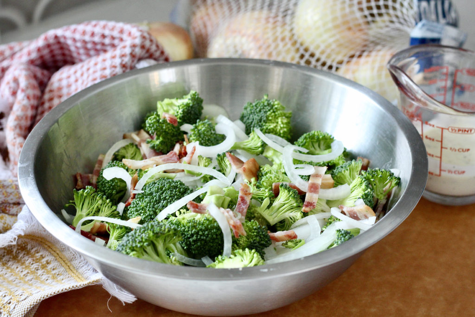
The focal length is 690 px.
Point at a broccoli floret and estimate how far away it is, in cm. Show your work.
Location: (153, 242)
Edge pixels: (118, 243), (179, 243)
Size in the image = 179 - 118 = 61 px
Real size ≈ 3.7 cm
Distance from the camera = focal length * real size / size in the image = 690 * 3.7 / 61 = 41.9 cm
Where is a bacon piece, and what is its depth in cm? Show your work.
Location: (152, 161)
Edge pixels: (122, 162), (178, 157)
Size in the image = sqrt((178 - 122)^2 + (162 - 157)^2) = 56 px
Real size ≈ 4.2 cm
Distance from the camera = focal length * real size / size in the image = 690 * 4.2 / 56 = 51.8 cm
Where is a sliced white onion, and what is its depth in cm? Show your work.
Location: (180, 166)
Edge pixels: (142, 176), (225, 176)
Size in the image = 225 - 142 = 83 px
Real size ≈ 6.0 cm
Distance from the camera = focal length * real size / size in the image = 690 * 6.0 / 83 = 49.9 cm
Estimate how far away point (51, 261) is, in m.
0.495
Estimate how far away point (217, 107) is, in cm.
58.8
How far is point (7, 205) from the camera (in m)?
0.527
